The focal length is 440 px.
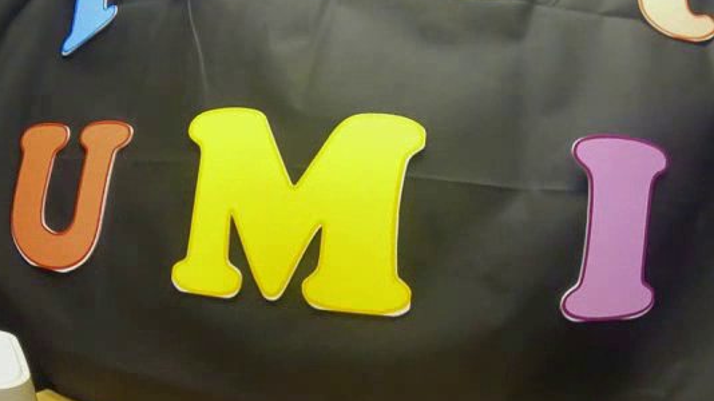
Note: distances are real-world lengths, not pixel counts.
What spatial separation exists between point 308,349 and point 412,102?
410 millimetres

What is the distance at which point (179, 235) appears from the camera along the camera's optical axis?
1.956 feet

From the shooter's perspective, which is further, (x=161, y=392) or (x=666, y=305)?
(x=161, y=392)

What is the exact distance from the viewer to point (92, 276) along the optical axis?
0.613m

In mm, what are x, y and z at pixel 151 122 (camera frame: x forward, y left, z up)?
(640, 345, 151)

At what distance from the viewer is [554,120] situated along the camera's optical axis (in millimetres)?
553

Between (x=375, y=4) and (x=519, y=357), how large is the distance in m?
0.651

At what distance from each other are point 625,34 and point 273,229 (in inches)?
26.59

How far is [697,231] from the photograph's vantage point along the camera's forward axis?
1.582 ft

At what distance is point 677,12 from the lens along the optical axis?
1.922 feet

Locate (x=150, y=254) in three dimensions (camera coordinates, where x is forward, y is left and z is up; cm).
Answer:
(60.0, 32.4, -8.2)

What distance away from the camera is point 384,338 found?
0.531 meters

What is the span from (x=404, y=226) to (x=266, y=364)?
0.295 meters

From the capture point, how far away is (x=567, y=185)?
519mm

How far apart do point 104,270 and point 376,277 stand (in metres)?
0.456

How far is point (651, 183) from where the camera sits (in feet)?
1.644

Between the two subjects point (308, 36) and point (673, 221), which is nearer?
point (673, 221)

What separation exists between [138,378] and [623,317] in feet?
2.529

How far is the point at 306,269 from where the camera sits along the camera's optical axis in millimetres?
556

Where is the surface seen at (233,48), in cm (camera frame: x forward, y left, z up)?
(64.7, 21.5, 28.3)
